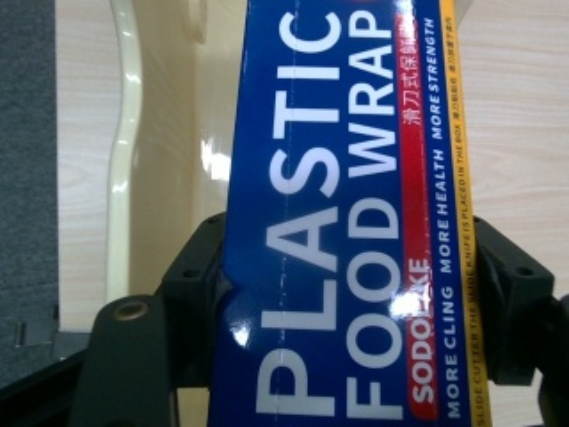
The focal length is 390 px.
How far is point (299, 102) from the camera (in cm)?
9.3
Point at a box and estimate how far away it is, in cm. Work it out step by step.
Position in the image: (352, 214)
Edges: (228, 213), (472, 213)
Apparent size = 472 - 228 = 244 px
Actual size ≈ 5.4 cm
Depth = focal length × actual size / apparent size = 390 × 5.4 / 244 = 8.6 cm
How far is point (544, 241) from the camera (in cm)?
38.1
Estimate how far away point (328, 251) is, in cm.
8.3
